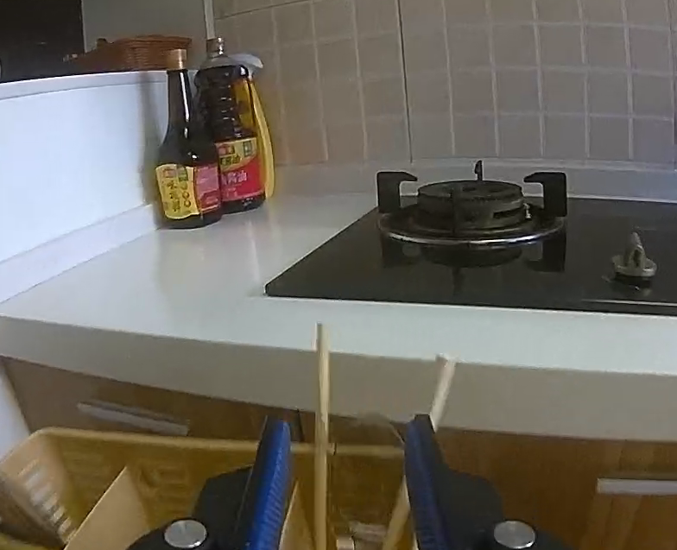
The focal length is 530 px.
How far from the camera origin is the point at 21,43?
85.7cm

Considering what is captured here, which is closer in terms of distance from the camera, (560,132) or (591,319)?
(591,319)

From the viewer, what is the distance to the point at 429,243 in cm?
54.6

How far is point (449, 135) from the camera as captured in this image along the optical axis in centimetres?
86.0

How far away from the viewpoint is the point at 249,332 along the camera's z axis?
1.283 ft

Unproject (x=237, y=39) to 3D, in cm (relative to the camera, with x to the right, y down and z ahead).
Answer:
(-19.3, -45.0, 92.9)

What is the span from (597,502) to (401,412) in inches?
6.51

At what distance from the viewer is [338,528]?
0.198 metres

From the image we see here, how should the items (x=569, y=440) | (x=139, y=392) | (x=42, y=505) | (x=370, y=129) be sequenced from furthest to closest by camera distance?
(x=370, y=129)
(x=139, y=392)
(x=569, y=440)
(x=42, y=505)

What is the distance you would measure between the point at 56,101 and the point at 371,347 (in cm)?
55.9

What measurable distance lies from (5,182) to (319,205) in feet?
1.551

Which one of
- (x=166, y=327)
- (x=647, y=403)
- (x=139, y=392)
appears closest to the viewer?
(x=647, y=403)

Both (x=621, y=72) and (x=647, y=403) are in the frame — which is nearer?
(x=647, y=403)

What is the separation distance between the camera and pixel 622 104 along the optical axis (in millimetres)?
736

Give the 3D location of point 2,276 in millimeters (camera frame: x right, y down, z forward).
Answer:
(-400, -4, 541)

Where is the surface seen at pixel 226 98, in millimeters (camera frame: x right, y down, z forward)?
(-182, -288, 819)

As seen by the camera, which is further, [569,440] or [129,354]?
[129,354]

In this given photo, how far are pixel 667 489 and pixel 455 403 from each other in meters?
0.173

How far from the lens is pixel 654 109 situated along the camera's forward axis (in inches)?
28.19

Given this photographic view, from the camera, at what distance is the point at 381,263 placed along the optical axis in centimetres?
51.0

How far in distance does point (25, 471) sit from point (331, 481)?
148mm

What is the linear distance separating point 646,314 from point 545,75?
1.826ft

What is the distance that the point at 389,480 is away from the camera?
185 mm
